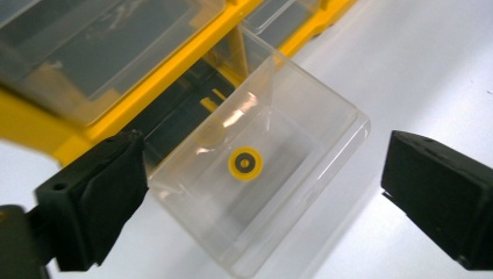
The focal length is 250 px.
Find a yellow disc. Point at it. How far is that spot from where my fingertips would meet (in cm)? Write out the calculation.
Where the fingertips would meet: pixel (269, 144), depth ≈ 11.2 cm
Yellow disc: pixel (245, 164), depth ≈ 21.9 cm
Ahead = object depth - fingertip depth = 21.9 - 11.2 = 10.7 cm
Right of the fingertips ≈ -1.0 cm
Down from the fingertips ≈ 1.9 cm
Total distance = sqrt(ahead^2 + right^2 + down^2) = sqrt(10.7^2 + (-1.0)^2 + 1.9^2) = 10.9 cm
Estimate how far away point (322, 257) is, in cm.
21.5
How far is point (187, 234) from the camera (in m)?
0.232
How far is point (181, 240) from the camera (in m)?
0.231
